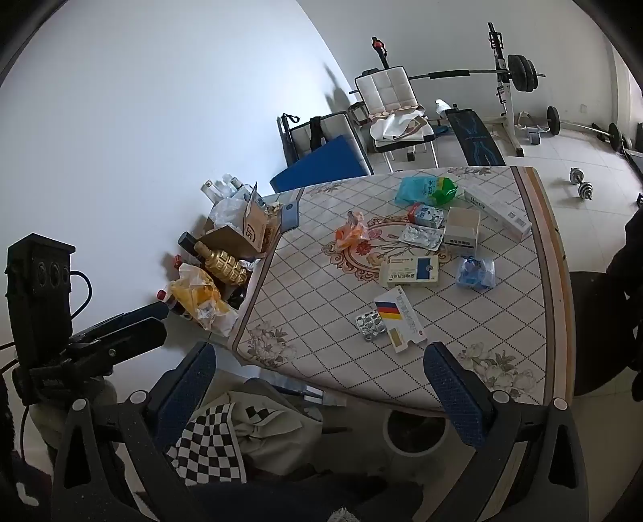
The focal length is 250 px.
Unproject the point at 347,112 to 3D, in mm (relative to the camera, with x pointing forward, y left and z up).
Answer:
(1100, -148, 841)

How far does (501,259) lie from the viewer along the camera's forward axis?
45.6 centimetres

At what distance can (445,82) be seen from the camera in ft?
5.195

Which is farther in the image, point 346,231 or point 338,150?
point 338,150

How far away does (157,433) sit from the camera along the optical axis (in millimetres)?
60

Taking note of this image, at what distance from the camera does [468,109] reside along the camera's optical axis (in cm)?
161.7

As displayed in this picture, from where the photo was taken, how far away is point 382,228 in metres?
0.676

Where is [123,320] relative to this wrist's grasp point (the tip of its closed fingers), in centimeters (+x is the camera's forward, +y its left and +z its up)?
(5.3, 19.1, -0.9)

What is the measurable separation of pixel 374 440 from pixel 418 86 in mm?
2795

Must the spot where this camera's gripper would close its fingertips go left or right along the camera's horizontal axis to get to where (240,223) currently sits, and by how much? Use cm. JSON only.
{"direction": "left", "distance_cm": 24.7}

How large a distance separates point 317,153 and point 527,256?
3.518ft

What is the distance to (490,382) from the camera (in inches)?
13.75

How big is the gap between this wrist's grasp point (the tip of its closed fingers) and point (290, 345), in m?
0.518

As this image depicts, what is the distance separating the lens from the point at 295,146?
1314mm

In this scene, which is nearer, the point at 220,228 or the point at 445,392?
the point at 445,392

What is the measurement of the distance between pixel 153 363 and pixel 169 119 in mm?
963

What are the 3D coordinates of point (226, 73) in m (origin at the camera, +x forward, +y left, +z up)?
(0.887, 0.473, 1.015)

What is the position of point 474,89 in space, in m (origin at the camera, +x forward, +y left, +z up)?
(1.491, -1.461, 1.726)

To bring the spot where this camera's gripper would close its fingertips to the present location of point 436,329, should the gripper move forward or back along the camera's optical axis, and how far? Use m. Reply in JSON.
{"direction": "forward", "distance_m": 0.335}

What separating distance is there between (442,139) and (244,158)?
6.042 ft

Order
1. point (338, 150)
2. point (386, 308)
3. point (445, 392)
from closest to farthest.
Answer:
point (445, 392)
point (386, 308)
point (338, 150)

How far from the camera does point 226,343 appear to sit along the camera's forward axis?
772mm

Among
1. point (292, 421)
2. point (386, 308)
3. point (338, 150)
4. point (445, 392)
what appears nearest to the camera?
point (445, 392)

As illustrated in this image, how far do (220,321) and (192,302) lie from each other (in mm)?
128

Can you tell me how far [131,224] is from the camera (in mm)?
671

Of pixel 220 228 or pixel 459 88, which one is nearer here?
pixel 220 228

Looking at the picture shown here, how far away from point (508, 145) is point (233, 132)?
217.6cm
